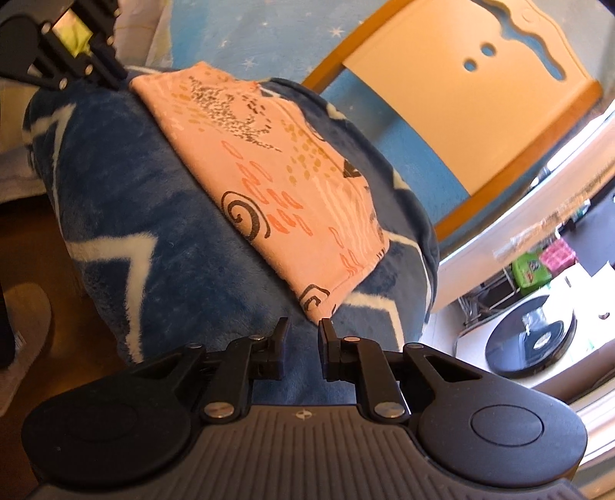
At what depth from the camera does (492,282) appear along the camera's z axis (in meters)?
1.74

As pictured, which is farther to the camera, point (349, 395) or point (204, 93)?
point (204, 93)

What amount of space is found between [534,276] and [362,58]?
1.55 meters

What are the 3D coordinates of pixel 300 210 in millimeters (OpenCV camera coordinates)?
(-4, -40, 231)

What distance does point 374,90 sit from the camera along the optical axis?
0.43 m

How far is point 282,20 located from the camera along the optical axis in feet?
1.48

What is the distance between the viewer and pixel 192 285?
15.6 centimetres

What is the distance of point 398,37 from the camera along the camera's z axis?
37.4 cm

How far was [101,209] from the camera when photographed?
152 millimetres

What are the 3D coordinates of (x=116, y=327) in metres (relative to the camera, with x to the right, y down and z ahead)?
(-0.113, 0.040, 0.144)

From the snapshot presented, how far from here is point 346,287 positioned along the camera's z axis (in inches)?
8.66

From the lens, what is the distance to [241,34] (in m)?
0.48

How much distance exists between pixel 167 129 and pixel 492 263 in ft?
1.81

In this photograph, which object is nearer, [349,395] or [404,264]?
[349,395]

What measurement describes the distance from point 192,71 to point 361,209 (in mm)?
254

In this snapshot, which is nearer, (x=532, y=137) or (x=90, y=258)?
(x=90, y=258)

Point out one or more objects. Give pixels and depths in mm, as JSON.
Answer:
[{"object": "blanket", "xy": [154, 192], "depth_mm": 170}]

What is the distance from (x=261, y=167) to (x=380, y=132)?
377 mm
